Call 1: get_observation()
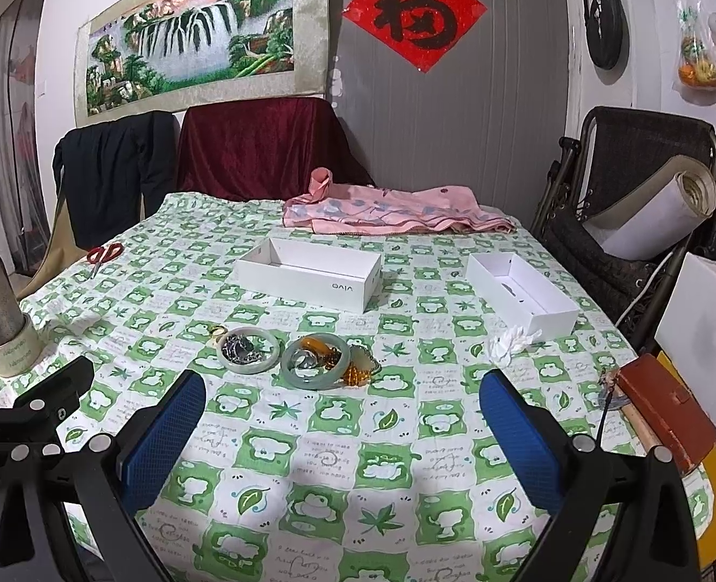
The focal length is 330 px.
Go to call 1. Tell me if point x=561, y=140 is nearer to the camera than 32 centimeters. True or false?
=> False
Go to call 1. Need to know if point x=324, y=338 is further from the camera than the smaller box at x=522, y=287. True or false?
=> False
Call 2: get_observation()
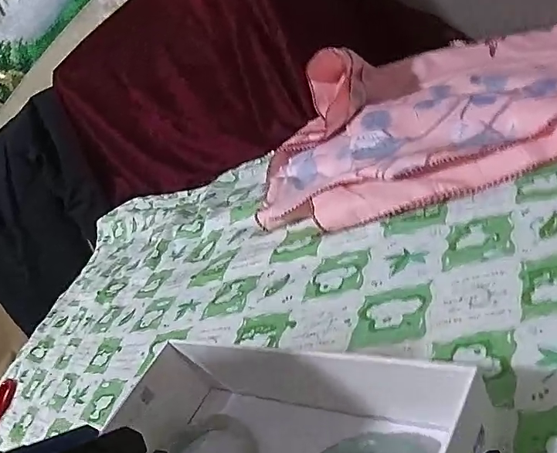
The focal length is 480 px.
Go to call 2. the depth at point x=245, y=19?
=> 51.8 centimeters
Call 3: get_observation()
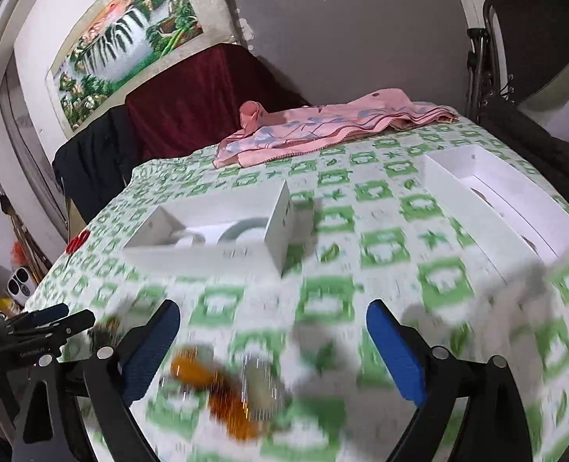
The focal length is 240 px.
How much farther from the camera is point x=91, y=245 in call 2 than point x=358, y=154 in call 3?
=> 61.5 centimeters
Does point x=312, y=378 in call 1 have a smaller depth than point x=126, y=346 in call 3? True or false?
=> False
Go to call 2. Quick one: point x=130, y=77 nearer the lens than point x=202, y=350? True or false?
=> False
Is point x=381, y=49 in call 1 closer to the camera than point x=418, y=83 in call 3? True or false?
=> False
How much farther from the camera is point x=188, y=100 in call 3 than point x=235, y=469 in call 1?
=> 36.0 centimeters
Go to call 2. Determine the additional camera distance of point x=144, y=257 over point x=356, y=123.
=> 11.0 centimeters
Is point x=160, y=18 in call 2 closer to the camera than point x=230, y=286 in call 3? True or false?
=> False
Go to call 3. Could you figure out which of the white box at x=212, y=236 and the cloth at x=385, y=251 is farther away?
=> The white box
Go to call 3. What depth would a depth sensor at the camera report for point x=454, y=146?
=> 30.5 centimeters
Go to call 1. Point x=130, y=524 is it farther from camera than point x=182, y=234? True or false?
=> False
